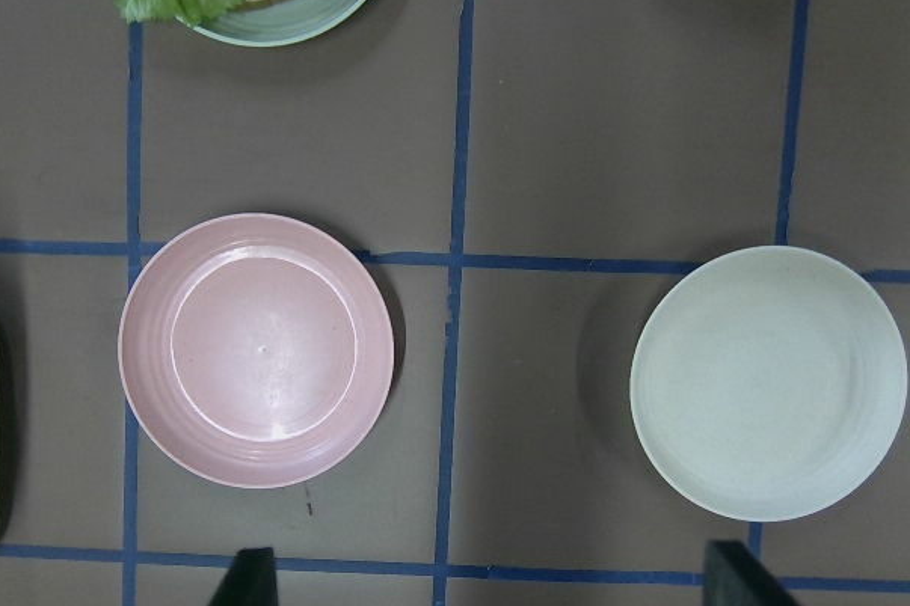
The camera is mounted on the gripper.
Operator: Tell me the along-axis distance from the gripper's tips to the pink plate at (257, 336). Report lengths in millimeters. Return JSON.
Robot: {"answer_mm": 370}
Operator: Which way should I jog the tool to line it up with the pink plate, left or right? Return JSON.
Robot: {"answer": "left"}
